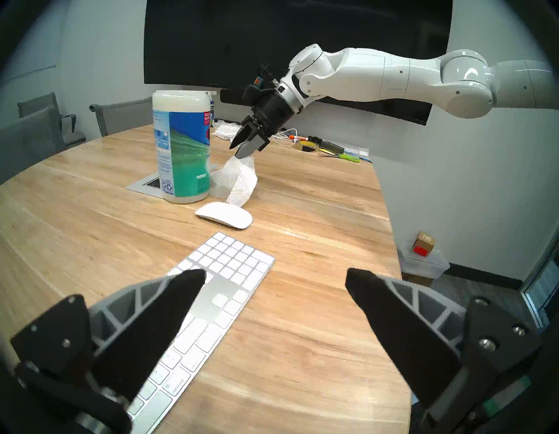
Input: Estimate depth: the surface at (318, 160). Use a full sentence.
Output: The distance from the camera to the surface at (318, 160) is 85.8cm.
Input: From the camera's viewpoint, is the surface at (442, 123) closer in than the surface at (435, 102)? Yes or no?
Output: No
Input: Is the surface at (274, 207) at less than 60cm from the camera? Yes or no?
Output: Yes
Input: how far between the surface at (274, 207) and the surface at (311, 186)
Use a full sentence.
Output: The surface at (311, 186) lies at a distance from the surface at (274, 207) of about 17.7cm.
Input: Depth to the surface at (125, 120), please. Use a full sentence.
Output: The surface at (125, 120) appears at a camera distance of 95.6cm.
Input: Measure the straight-line distance from the surface at (318, 160) to the surface at (125, 120). Use a full sentence.
Output: The estimated distance from the surface at (125, 120) to the surface at (318, 160) is 97.2cm.
Input: What's the range from the camera to the surface at (320, 300)? Use a full sentence.
Output: The camera is separated from the surface at (320, 300) by 28.5cm.
Input: Check whether the distance from the camera to the surface at (311, 186) exceeds 43cm. Yes or no?
Output: Yes
